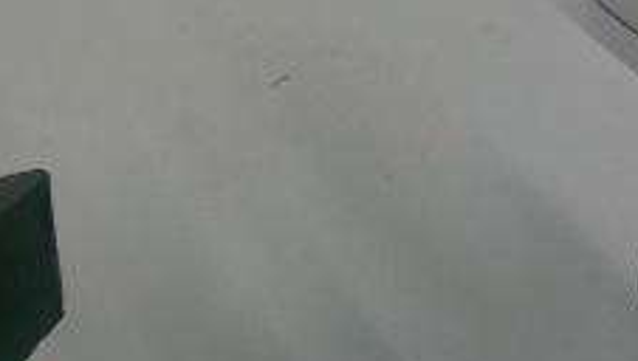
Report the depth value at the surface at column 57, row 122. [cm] around 16.7cm
